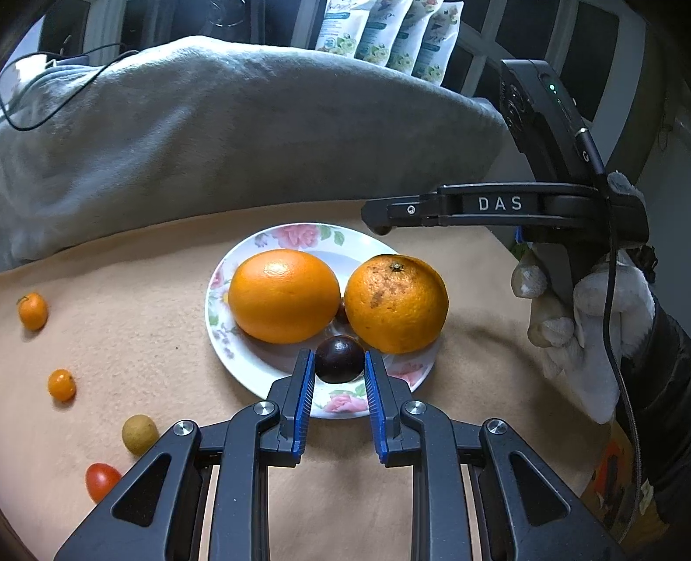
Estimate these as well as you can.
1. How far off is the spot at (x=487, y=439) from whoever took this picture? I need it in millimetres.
60
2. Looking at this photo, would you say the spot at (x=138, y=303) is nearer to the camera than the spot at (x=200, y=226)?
yes
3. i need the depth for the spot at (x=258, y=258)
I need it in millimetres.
163
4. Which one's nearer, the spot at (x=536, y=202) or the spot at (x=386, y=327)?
spot at (x=536, y=202)
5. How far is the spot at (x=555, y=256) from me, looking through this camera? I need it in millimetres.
121
